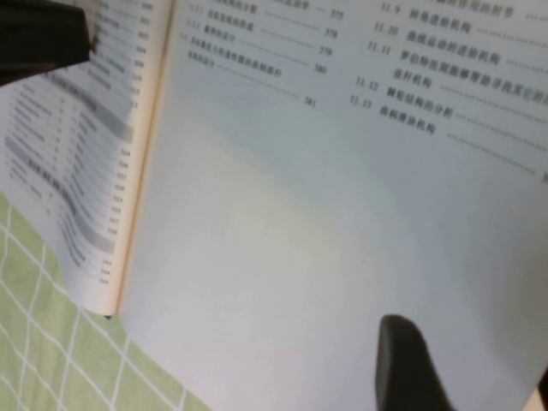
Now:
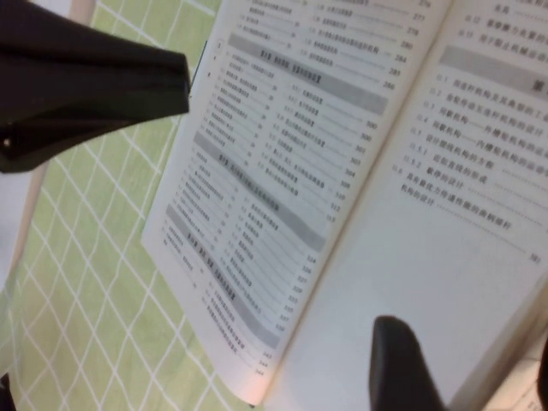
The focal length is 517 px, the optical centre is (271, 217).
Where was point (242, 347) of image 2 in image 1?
[84, 259]
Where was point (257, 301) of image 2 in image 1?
[89, 210]
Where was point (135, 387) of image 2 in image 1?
[18, 331]
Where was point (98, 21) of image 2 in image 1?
out of view
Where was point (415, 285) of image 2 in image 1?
[217, 154]
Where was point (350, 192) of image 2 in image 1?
[147, 71]
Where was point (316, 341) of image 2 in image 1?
[148, 235]
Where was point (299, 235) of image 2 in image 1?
[111, 130]
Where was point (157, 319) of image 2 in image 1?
[23, 259]
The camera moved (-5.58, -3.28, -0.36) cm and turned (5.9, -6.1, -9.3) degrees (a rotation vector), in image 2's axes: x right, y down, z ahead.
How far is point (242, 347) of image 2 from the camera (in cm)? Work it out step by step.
In image 1: (84, 259)
Lens distortion: small
Without the rotation = (84, 259) rotated by (-5.9, 6.1, 9.3) degrees = (134, 285)
Disparity in x = 134 - 242 = -108 px
Pixels from centre = 134 - 271 = -137 px
Depth = (focal length × move right - pixels from centre × move ahead) / disparity = (517 × (-5.58) - (-137) × (-0.36)) / (-108) = (-2884.86 - 49.32) / (-108) = -2934.18 / (-108) = 27.2 cm
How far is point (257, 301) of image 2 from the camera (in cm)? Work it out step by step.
In image 1: (89, 210)
Lens distortion: small
Without the rotation = (89, 210) rotated by (-5.9, 6.1, 9.3) degrees = (148, 238)
Disparity in x = 148 - 257 = -109 px
Pixels from centre = 148 - 271 = -123 px
Depth = (focal length × move right - pixels from centre × move ahead) / disparity = (517 × (-5.58) - (-123) × (-0.36)) / (-109) = (-2884.86 - 44.28) / (-109) = -2929.14 / (-109) = 26.9 cm
